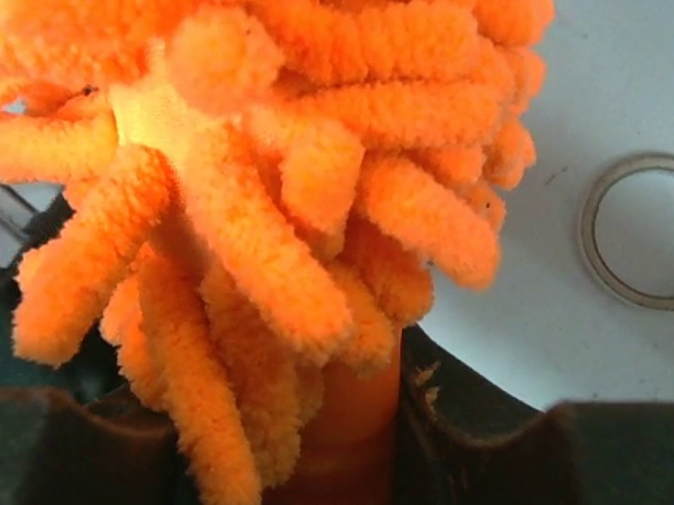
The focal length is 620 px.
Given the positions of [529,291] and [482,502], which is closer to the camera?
[482,502]

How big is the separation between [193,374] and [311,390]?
0.016 meters

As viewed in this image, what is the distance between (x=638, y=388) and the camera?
0.362 meters

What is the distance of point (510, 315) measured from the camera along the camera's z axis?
0.371m

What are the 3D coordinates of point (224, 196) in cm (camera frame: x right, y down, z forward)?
(-1.3, -0.7, 7.2)

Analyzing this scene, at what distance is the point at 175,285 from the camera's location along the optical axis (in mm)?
79

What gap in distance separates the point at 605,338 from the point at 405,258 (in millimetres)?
321

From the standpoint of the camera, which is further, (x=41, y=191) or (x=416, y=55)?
(x=41, y=191)

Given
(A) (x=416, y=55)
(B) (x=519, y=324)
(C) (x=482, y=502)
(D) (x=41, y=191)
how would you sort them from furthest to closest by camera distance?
(D) (x=41, y=191), (B) (x=519, y=324), (A) (x=416, y=55), (C) (x=482, y=502)

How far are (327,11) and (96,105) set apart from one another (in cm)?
3.3

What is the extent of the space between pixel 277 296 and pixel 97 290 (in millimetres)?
21

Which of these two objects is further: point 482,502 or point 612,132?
point 612,132

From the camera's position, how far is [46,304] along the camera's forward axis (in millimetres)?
68

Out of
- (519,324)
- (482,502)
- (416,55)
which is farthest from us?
(519,324)

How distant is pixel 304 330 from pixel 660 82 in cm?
39.5

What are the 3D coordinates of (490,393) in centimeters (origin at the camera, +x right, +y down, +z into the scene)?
(2.1, 1.9, 8.7)

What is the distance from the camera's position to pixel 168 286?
0.260 ft

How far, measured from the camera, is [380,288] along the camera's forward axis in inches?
3.35

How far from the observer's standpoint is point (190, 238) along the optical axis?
0.254ft

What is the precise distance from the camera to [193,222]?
0.246 feet

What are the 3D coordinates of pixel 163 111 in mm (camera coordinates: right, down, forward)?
(-21, -17, 73)

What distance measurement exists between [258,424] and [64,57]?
0.048 meters

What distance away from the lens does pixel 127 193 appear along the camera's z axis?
7.3 cm
